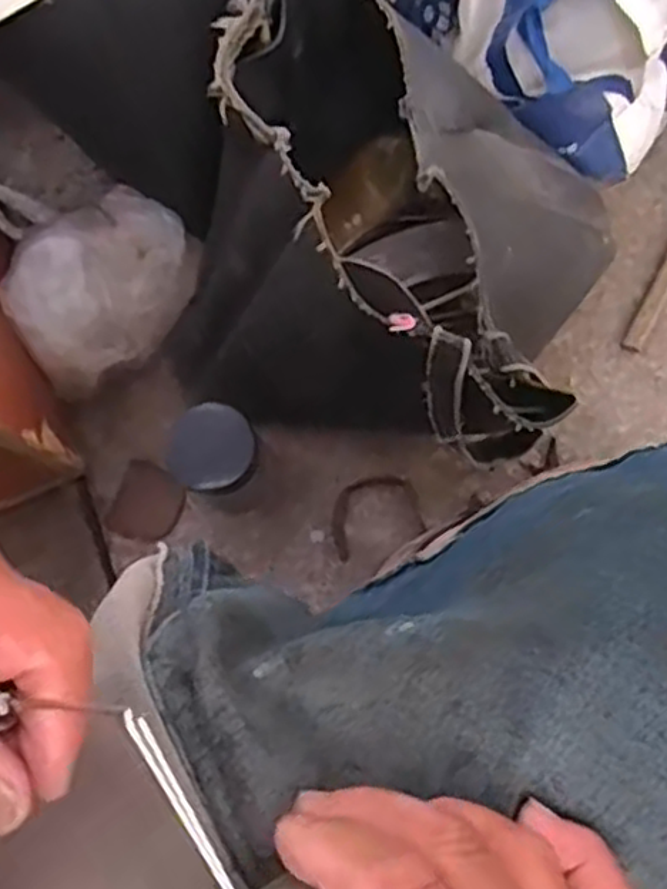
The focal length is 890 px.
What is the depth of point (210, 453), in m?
0.608
